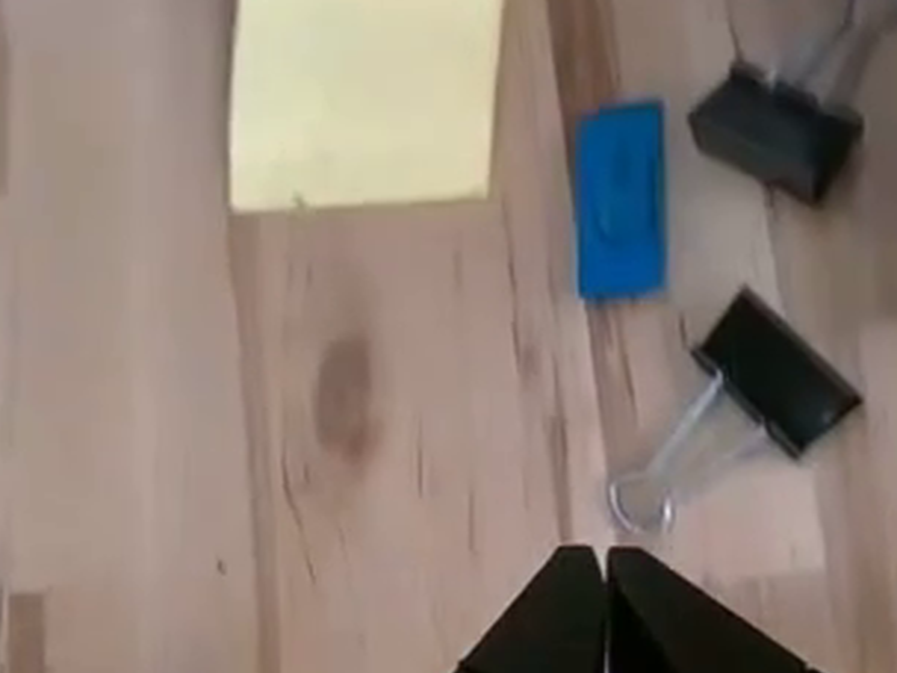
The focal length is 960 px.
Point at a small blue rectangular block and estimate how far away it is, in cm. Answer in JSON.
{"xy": [618, 137], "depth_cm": 22.5}
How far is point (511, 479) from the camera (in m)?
0.224
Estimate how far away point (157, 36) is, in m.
0.292
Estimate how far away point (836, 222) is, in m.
0.210
